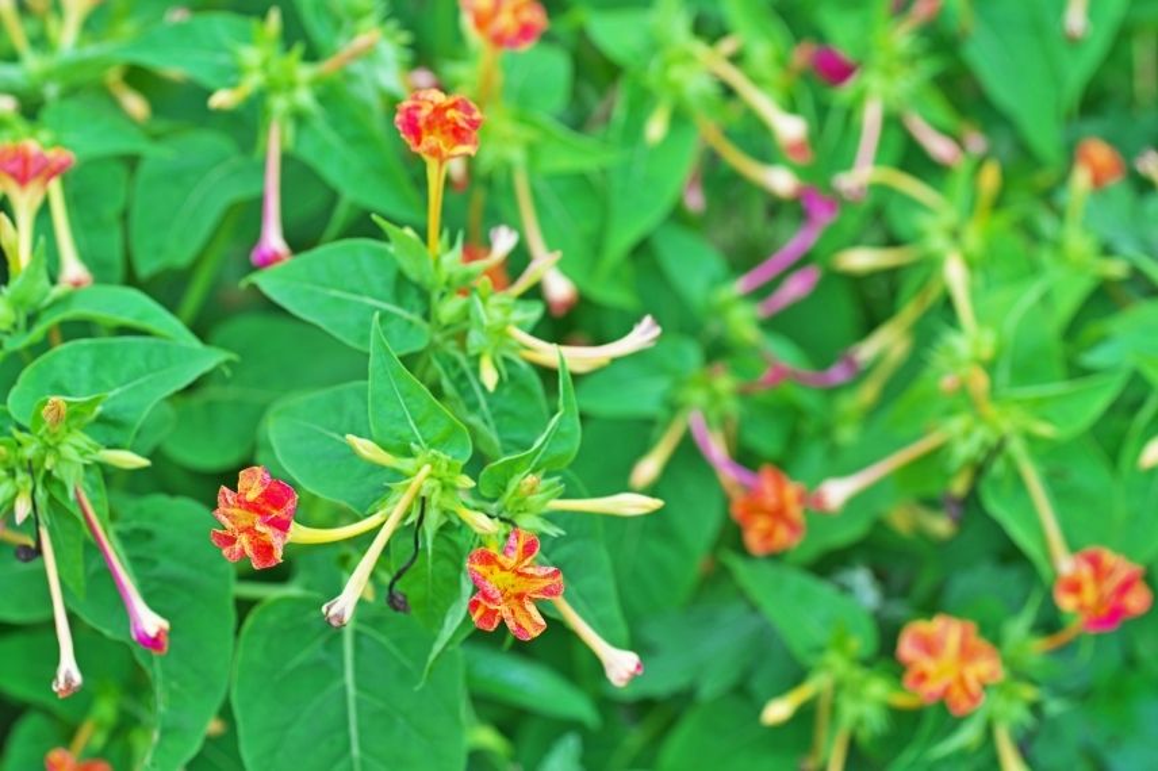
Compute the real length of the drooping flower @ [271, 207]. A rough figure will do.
Best guess, 4 centimetres.

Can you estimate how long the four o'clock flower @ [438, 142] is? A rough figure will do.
around 4 centimetres

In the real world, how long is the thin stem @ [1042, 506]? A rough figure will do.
around 4 centimetres

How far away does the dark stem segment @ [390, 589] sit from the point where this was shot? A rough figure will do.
50 centimetres from the camera.

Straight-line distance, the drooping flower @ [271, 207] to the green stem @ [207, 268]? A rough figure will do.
roughly 6 centimetres

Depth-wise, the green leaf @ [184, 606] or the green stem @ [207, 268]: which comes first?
The green leaf, it seems.

